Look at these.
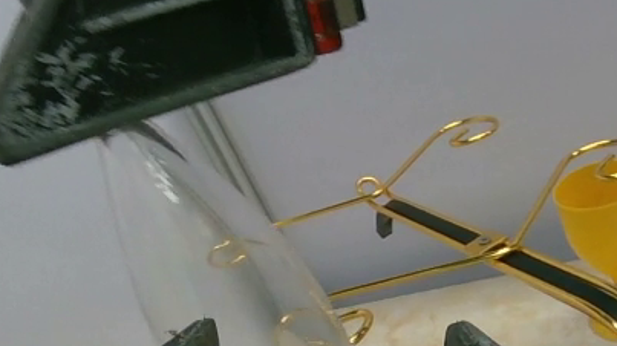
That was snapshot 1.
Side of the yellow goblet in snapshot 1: right.
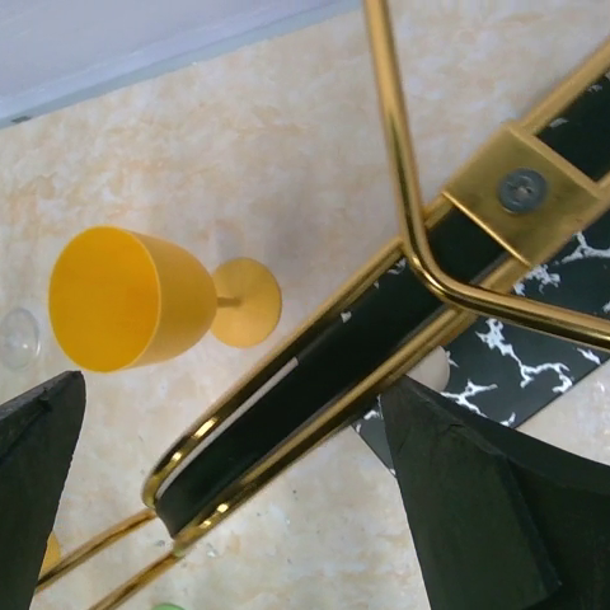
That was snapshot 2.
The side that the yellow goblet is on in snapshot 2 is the left.
